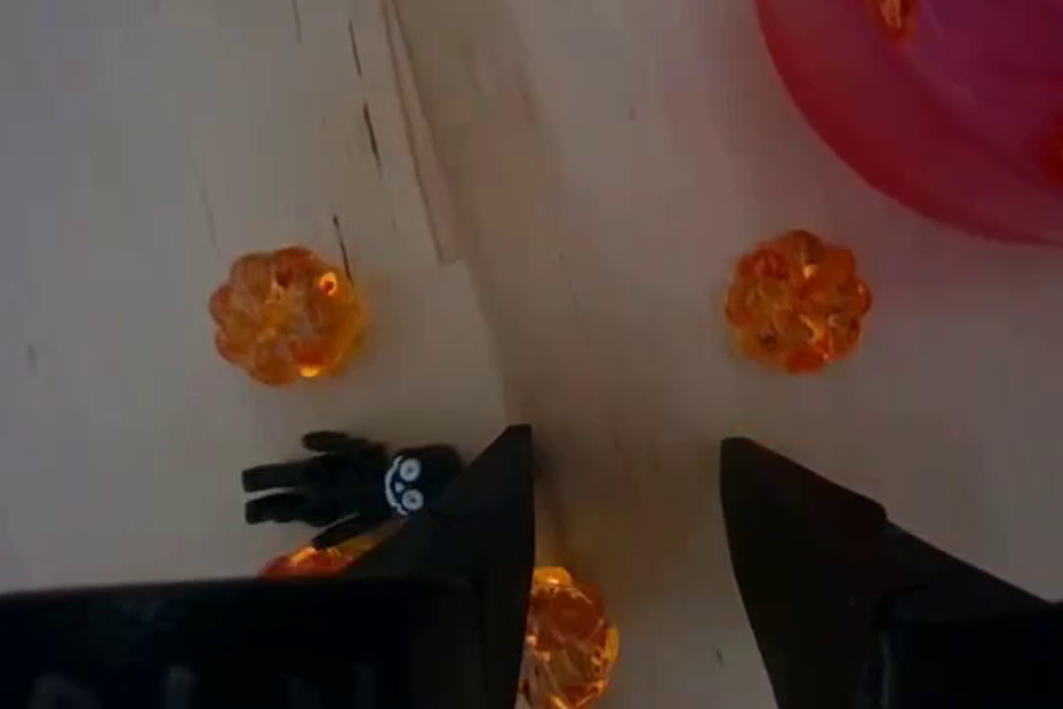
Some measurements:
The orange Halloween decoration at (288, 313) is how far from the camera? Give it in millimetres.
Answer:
~106 mm
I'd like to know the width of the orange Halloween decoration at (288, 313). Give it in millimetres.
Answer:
~23 mm
